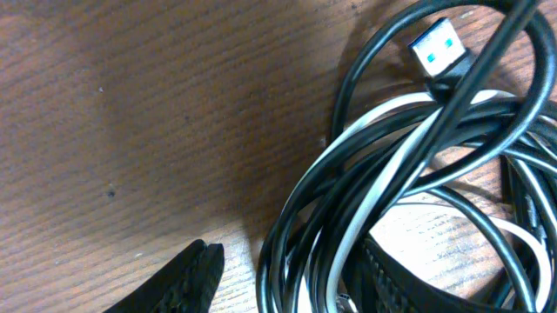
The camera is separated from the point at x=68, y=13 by 8.6 centimetres.
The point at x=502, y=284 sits 11.9 centimetres from the camera.
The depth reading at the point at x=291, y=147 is 10.0 centimetres.
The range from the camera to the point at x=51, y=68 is 8.9 centimetres.
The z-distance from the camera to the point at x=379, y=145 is 10.0 centimetres.
